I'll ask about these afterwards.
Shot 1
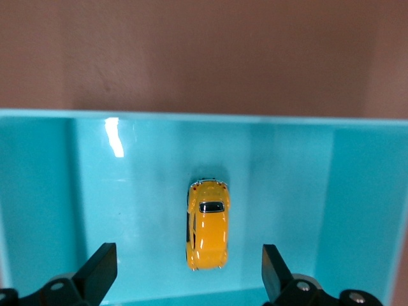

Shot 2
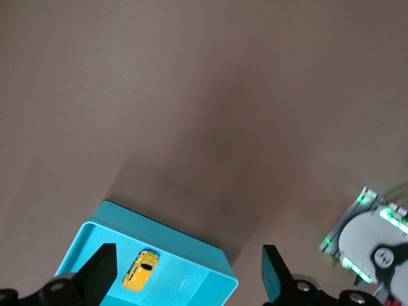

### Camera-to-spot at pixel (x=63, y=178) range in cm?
48.1 centimetres

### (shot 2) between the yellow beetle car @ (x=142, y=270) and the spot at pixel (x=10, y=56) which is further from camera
The yellow beetle car @ (x=142, y=270)

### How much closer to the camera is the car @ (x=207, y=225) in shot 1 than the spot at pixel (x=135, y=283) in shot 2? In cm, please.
30.7 centimetres

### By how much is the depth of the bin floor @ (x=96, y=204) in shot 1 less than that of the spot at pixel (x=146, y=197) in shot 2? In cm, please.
25.7 centimetres

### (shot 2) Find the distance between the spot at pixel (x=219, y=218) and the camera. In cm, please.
56.3 centimetres

